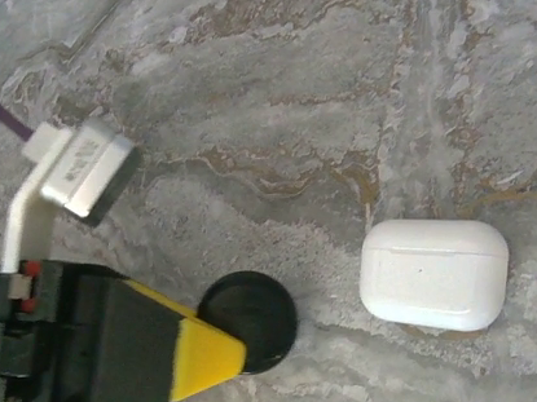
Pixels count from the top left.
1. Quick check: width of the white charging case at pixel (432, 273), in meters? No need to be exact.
0.06 meters
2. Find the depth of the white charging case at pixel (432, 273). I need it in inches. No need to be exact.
8 inches
